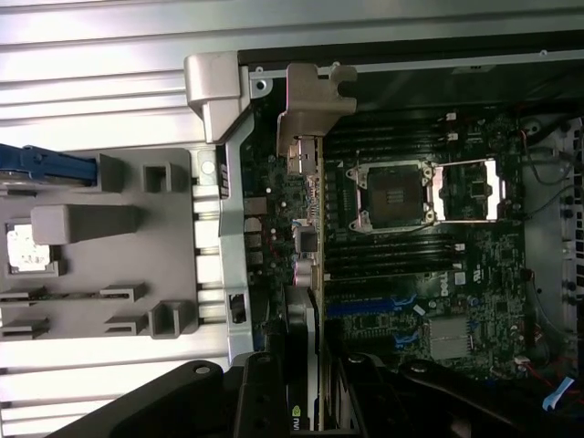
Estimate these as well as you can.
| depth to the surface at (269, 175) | 384 millimetres |
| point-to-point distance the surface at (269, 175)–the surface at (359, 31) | 189 millimetres |
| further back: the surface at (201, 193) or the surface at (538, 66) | the surface at (201, 193) |
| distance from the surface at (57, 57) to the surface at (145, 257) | 241 millimetres |
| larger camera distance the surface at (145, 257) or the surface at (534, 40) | the surface at (145, 257) |
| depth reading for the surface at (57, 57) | 392 millimetres |
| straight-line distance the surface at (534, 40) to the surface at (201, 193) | 323 millimetres |
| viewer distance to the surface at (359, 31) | 394 millimetres |
